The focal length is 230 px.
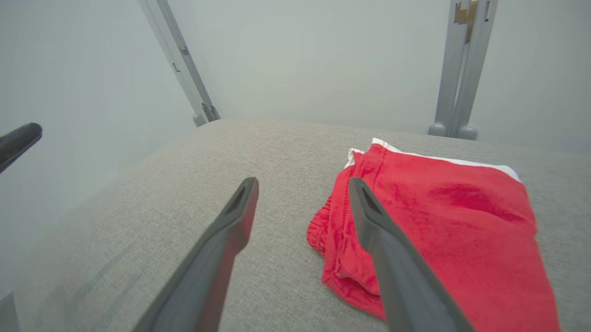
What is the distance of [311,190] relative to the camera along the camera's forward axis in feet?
0.92

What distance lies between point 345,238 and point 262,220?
11.5 centimetres

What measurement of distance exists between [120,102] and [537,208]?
3.493 ft

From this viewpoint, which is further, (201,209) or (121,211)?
(121,211)

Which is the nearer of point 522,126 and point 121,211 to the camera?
point 121,211

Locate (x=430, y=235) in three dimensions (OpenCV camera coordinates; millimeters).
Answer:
(100, 52, 166)

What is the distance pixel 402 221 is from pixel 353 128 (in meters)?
0.26

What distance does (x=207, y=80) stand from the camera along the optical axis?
1.04 meters

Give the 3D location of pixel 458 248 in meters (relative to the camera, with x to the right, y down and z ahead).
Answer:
(0.116, 0.060, 0.159)

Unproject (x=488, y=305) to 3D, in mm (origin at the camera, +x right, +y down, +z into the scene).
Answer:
(117, 85, 132)

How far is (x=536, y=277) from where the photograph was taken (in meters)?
0.14

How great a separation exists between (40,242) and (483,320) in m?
0.57

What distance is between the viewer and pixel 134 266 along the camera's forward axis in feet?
0.84

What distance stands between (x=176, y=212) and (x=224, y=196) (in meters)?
0.07

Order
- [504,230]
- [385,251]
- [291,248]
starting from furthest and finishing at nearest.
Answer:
1. [291,248]
2. [504,230]
3. [385,251]

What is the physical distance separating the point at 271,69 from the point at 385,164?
684mm

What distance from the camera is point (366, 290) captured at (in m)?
0.16

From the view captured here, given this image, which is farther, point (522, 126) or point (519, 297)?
point (522, 126)

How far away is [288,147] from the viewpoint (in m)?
0.38

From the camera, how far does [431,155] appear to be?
0.30 m

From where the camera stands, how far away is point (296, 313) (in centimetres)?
17.8

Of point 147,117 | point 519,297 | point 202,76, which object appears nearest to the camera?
point 519,297

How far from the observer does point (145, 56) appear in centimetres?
83.2
